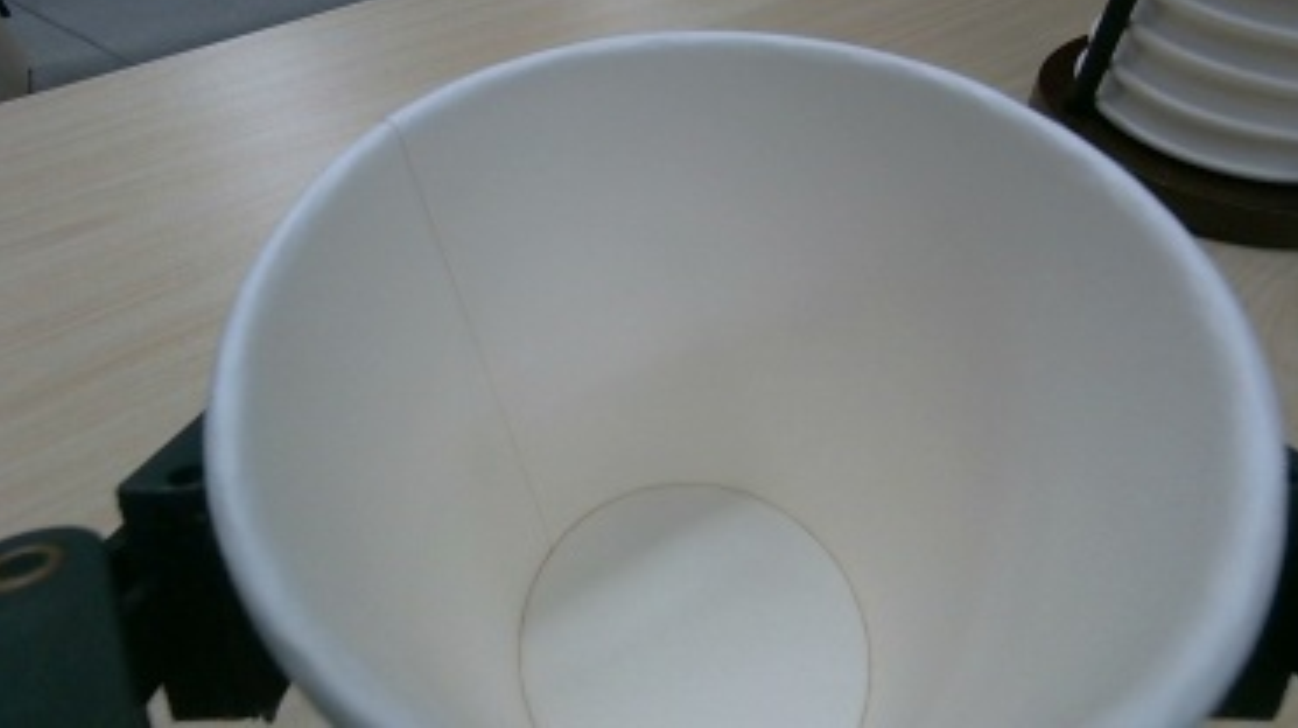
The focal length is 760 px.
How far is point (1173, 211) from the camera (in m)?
0.202
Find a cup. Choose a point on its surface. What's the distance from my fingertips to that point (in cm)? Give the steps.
Where the fingertips would meet: at (687, 359), depth ≈ 11.4 cm
Cup: at (718, 414), depth ≈ 13.0 cm
Ahead = object depth - fingertip depth = 13.0 - 11.4 = 1.6 cm
Right of the fingertips ≈ 0.7 cm
Down from the fingertips ≈ 1.1 cm
Straight-line distance = √(ahead² + right² + down²) = √(1.6² + 0.7² + 1.1²) = 2.1 cm
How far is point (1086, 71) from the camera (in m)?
0.216
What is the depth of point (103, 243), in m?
0.232
